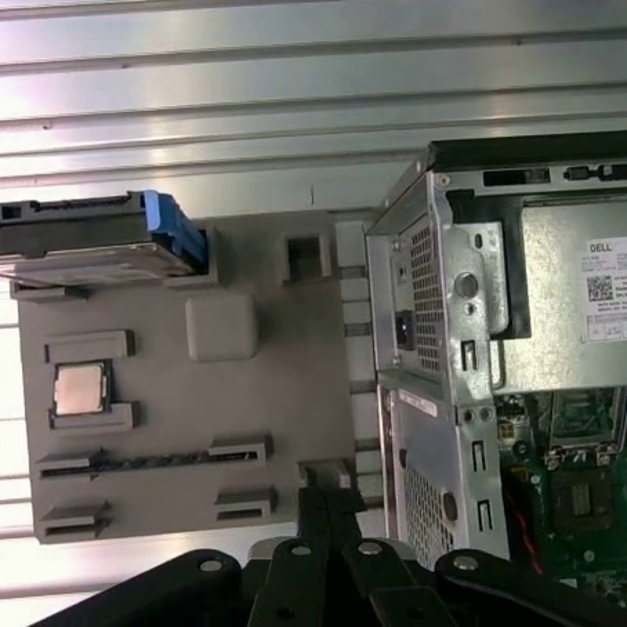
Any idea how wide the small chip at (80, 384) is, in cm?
3.4
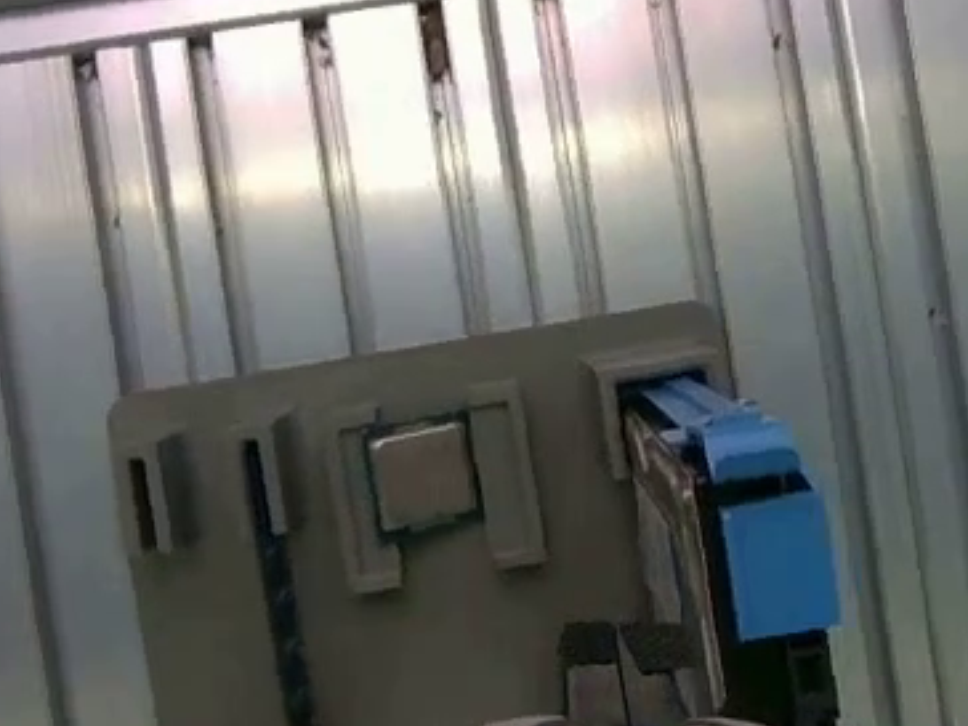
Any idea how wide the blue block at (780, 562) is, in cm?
2.0
